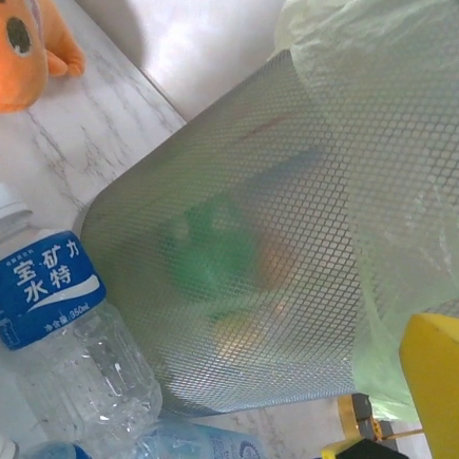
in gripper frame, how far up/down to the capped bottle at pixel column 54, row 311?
8.2cm down
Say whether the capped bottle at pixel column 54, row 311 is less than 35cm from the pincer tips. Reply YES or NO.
YES
